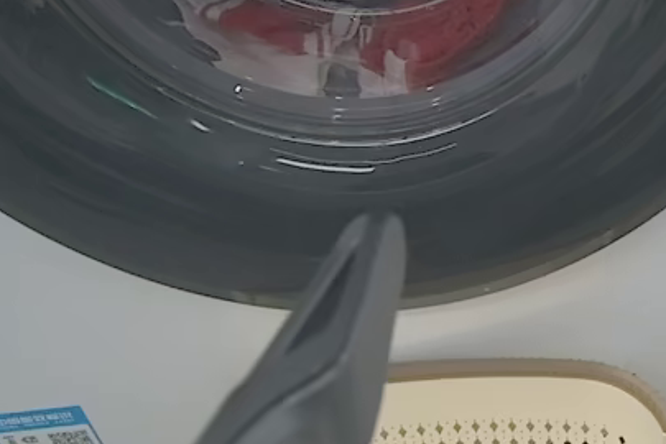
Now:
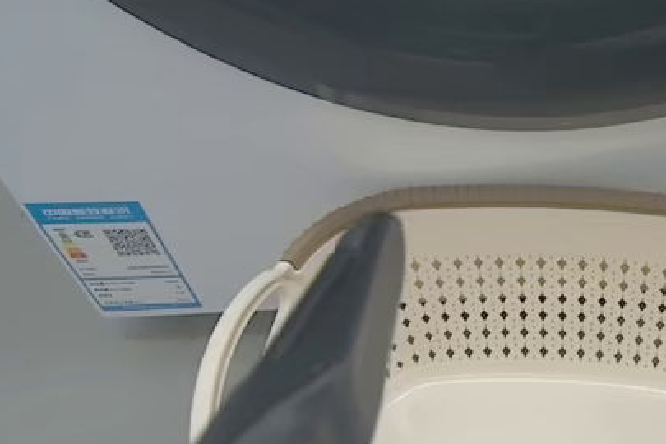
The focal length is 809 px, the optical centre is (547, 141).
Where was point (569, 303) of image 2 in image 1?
out of view
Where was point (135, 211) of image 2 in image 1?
[77, 414]
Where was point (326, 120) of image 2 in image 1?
[241, 321]
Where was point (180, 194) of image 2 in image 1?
[116, 396]
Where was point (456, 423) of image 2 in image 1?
out of view
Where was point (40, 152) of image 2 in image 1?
out of view
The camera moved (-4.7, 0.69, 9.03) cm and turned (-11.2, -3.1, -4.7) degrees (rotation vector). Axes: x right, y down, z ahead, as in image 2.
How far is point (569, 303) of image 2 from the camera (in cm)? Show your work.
Match in image 1: out of view, so can't triangulate
Estimated depth ≈ 44.8 cm
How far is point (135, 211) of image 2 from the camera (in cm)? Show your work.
Match in image 1: (77, 414)
Lens distortion: too large to triangulate
Estimated depth ≈ 42.9 cm
